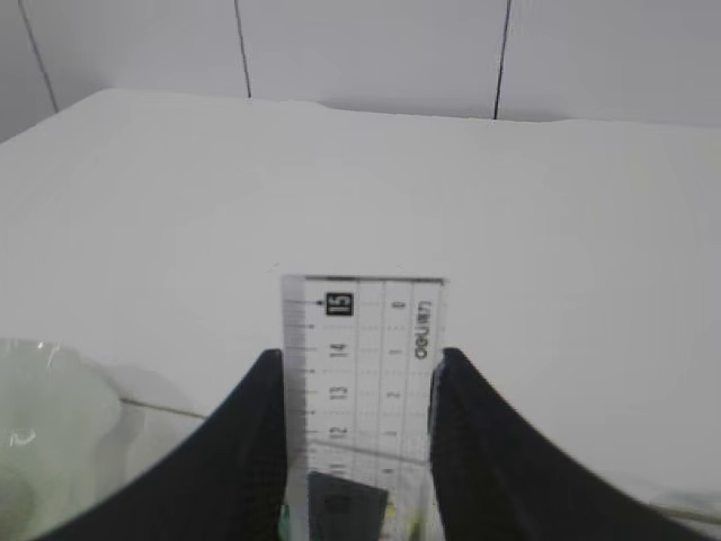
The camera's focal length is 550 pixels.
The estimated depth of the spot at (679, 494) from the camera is 13.2 inches.
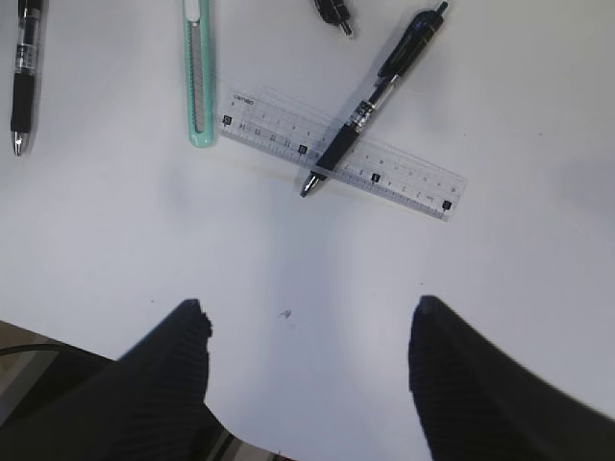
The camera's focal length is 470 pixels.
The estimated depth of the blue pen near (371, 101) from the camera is 11.6 inches.
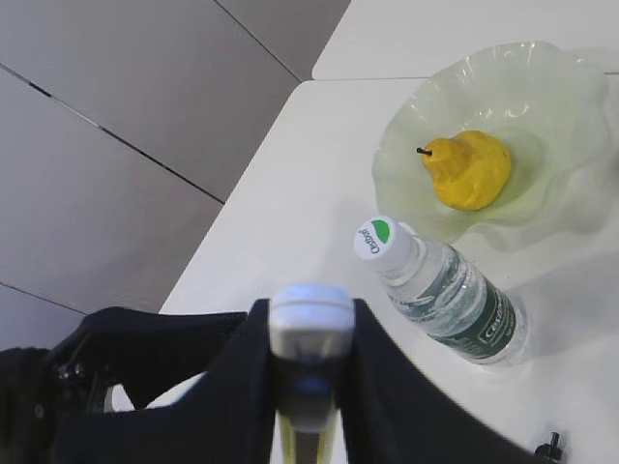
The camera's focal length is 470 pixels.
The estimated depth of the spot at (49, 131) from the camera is 39.8 inches.
